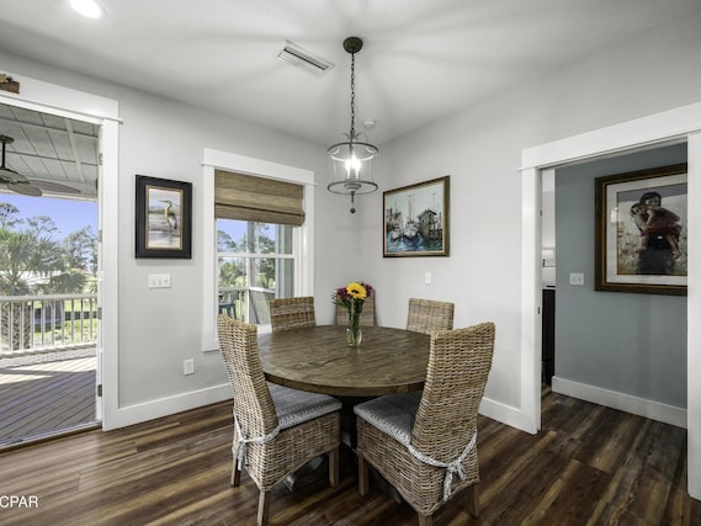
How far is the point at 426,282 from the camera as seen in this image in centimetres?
325

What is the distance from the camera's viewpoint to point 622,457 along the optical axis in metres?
2.15

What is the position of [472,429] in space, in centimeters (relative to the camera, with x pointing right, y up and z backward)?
(58, -80, -155)

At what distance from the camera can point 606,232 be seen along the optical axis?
301cm

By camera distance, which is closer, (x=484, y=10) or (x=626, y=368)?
(x=484, y=10)

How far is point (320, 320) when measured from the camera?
3.62 meters

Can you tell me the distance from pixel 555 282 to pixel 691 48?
2.12 meters

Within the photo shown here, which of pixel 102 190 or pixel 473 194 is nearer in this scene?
pixel 102 190

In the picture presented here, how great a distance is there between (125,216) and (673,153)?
14.6 ft

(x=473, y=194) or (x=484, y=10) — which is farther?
(x=473, y=194)

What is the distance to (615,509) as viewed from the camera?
1.69 m

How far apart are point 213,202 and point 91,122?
1024 millimetres

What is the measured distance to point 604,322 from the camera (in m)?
3.04

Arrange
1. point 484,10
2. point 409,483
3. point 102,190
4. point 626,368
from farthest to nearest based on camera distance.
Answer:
point 626,368, point 102,190, point 484,10, point 409,483

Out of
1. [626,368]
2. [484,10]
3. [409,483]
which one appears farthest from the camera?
[626,368]

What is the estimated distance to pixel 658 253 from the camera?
9.04ft

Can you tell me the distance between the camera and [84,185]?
5.02 m

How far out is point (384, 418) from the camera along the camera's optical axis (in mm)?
1630

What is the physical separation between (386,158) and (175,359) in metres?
2.98

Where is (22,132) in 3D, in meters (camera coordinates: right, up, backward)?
(-3.34, 1.33, -3.16)

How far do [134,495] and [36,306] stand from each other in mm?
4069

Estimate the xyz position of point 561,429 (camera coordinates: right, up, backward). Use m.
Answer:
(1.63, -1.29, -2.52)

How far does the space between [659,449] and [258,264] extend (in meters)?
3.57
